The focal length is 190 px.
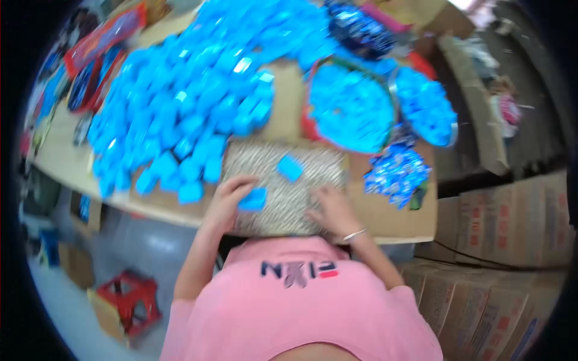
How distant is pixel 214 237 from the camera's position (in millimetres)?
311

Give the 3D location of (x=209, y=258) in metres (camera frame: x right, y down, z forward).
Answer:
(-0.180, 0.150, 0.310)

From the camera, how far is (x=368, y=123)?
0.498 metres

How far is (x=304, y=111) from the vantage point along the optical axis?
47.4cm

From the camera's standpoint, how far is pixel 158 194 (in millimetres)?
380

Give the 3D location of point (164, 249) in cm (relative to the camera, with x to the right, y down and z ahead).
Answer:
(-92.7, 45.8, 94.8)

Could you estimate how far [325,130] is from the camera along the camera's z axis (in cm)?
47.4

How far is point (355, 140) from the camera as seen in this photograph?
1.592 ft

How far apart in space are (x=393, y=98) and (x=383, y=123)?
101 millimetres

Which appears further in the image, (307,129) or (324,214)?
(307,129)

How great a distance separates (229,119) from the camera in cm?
43.0

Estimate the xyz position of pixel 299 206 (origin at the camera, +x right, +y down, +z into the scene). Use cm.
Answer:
(-0.4, 5.6, 44.4)

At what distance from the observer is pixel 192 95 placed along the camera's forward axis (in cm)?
35.7

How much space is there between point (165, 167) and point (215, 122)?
170mm

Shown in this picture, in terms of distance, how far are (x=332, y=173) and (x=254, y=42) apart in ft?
1.730

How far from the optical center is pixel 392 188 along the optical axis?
527 mm

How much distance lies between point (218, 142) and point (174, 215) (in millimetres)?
225

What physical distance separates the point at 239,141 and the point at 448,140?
0.720m

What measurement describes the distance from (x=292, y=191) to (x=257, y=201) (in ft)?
0.428
